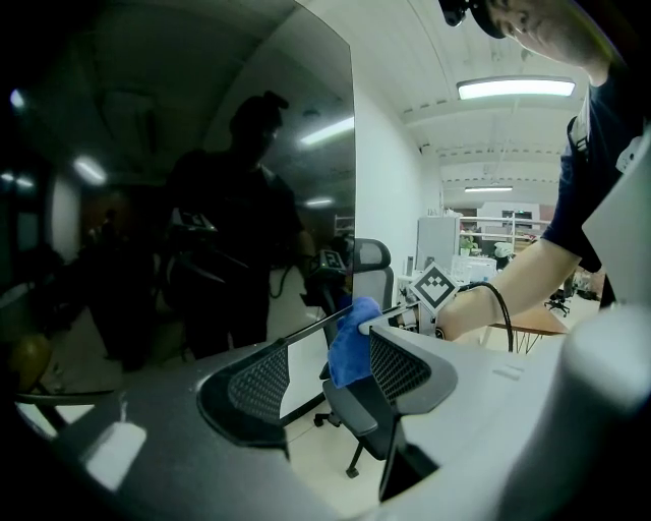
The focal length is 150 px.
### How far is the cloth at (350,342) from me, looking through this camera (feet)? Answer in JSON.
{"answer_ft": 0.9}

### Work out how far pixel (457,157) is from the camera's viewpoint. (Unit: feet) Answer in JSON.
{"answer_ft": 7.3}

### Does pixel (455,228) appear closer to the camera than pixel (329,220) in this picture? Answer in JSON.
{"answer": false}

### What's the z-distance of pixel (400,120) from the camera (feet)? Answer in JSON.
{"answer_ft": 5.0}

